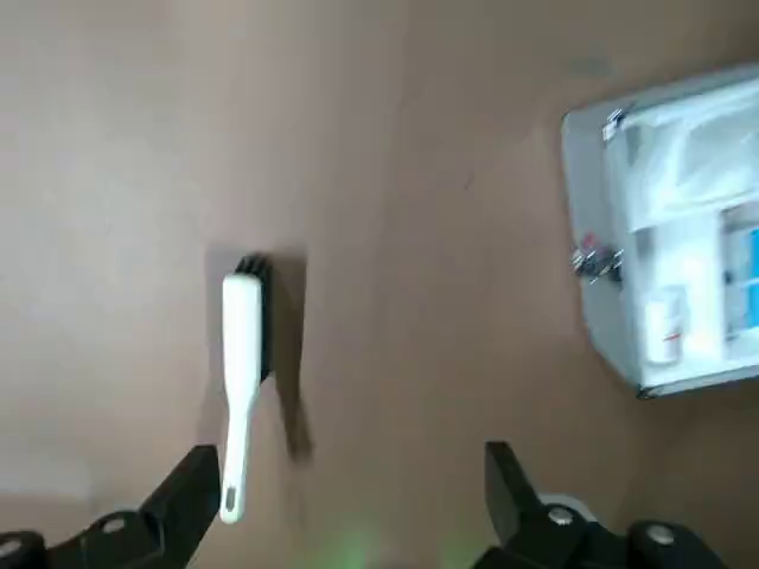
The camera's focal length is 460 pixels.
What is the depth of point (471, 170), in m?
0.461
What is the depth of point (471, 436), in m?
0.561
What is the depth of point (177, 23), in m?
0.428
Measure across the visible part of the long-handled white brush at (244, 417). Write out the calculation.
Physical size ~ 28.9 cm
Endpoints: (243, 511), (247, 256)
Apparent size = sqrt((247 - 243)**2 + (511 - 256)**2) = 255 px
